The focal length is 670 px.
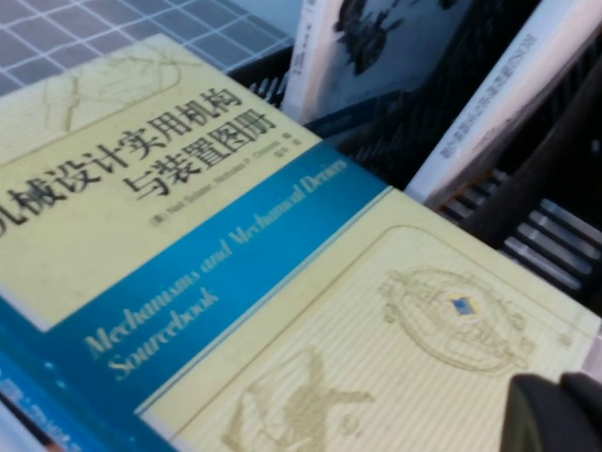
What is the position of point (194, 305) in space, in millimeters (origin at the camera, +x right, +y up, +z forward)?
(-41, -31, 254)

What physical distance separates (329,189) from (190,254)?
3.26 inches

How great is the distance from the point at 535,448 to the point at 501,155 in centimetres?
51.0

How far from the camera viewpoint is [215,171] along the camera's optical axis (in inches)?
12.23

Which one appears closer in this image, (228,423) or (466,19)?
(228,423)

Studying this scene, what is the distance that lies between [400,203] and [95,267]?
0.149 m

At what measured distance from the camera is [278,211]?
0.302 m

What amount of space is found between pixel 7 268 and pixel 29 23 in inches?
15.00

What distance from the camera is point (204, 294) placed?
0.849ft

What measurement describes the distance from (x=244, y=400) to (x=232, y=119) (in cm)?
16.1

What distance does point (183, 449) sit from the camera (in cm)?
21.5

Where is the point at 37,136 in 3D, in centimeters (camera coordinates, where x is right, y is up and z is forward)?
(-11.8, 4.0, 30.0)

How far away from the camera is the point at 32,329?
234 millimetres

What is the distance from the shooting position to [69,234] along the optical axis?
26.5 cm

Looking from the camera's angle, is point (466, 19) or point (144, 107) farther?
point (466, 19)

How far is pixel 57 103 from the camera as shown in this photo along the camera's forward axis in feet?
1.045

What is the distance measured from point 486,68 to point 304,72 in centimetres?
17.1

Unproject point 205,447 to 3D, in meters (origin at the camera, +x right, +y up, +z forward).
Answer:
(-0.031, -0.072, 0.216)

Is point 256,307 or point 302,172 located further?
point 302,172

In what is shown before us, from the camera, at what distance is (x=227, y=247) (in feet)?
0.916

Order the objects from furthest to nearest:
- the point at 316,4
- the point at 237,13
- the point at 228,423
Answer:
the point at 237,13, the point at 316,4, the point at 228,423

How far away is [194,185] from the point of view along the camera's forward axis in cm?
30.1

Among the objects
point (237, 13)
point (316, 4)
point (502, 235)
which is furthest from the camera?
point (237, 13)
